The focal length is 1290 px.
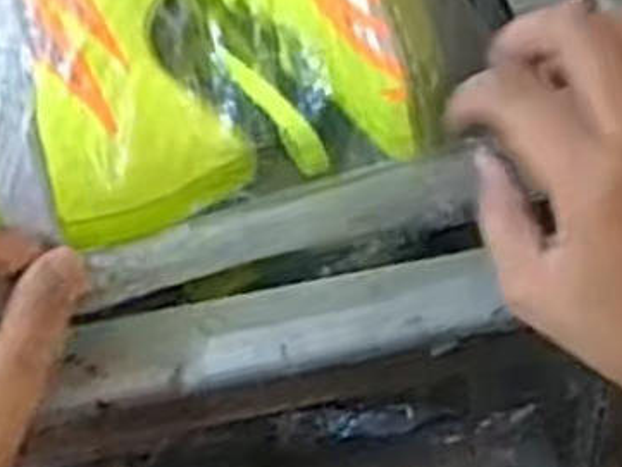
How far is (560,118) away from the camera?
0.37 m

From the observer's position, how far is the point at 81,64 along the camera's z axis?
0.43m

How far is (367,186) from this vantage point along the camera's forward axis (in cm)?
43.5

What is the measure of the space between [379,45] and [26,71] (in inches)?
4.50

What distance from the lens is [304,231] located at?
1.414 ft

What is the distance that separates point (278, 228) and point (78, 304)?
2.68 inches

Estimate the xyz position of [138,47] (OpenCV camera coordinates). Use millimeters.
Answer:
(-57, -63, 441)

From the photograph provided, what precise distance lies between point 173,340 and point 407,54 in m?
0.12

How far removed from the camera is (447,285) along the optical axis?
17.46 inches

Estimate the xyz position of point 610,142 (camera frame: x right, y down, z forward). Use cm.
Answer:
(8.5, -2.6, 36.0)

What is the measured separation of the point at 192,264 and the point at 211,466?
0.477ft

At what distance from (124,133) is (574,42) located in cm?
15.0

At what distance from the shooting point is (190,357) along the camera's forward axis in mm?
431

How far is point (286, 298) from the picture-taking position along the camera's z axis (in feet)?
1.50

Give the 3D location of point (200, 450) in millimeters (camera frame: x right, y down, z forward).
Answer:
(-44, 88, 537)

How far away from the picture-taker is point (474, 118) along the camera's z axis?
0.38m

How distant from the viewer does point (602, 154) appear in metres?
0.36
